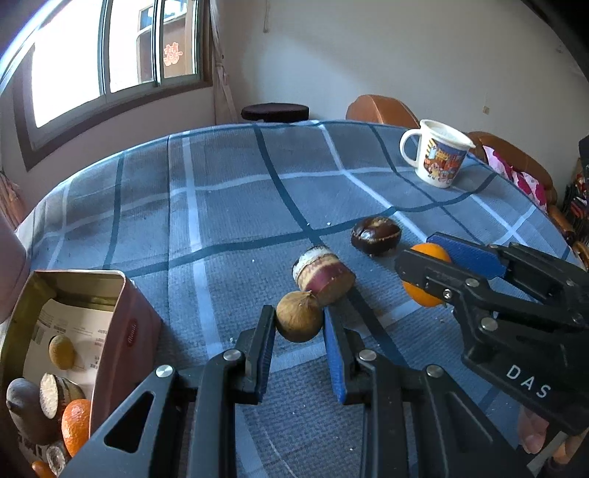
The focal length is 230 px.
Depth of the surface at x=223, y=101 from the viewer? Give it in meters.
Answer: approx. 1.806 m
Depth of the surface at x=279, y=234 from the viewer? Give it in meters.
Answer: approx. 0.207 m
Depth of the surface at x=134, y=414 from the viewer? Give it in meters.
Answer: approx. 0.043 m
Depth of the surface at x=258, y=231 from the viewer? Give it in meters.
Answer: approx. 0.206 m
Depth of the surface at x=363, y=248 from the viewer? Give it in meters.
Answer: approx. 0.189 m
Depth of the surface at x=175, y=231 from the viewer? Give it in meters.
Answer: approx. 0.200 m
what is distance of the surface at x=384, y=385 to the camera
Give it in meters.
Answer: approx. 0.061 m
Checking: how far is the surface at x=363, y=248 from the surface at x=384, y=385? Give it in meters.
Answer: approx. 0.139 m
